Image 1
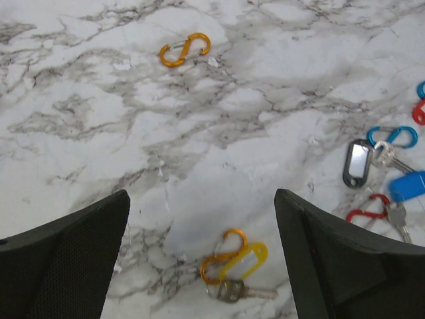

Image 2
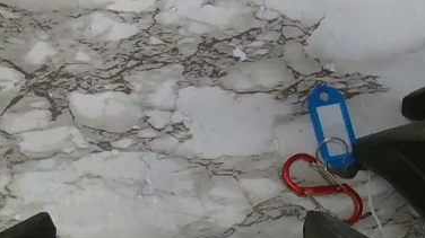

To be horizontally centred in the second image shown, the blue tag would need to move left.
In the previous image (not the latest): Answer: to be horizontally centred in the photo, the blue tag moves left.
